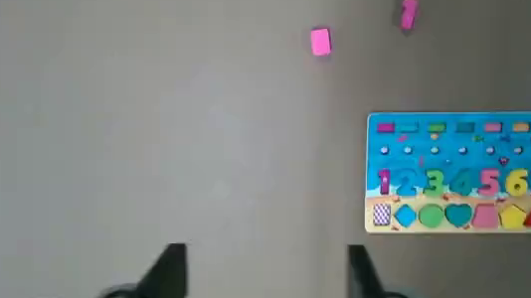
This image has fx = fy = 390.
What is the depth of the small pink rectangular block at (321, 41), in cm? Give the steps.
True span ≈ 3.4 cm
Opposite edges: (321, 28), (321, 55)
Span in the image = 55 − 28 = 27 px
Depth = focal length × true span ÷ span in the image = 390 × 3.4 ÷ 27 = 49.1 cm
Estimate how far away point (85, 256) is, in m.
0.600
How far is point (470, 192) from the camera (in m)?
0.544
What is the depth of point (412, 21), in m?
0.493
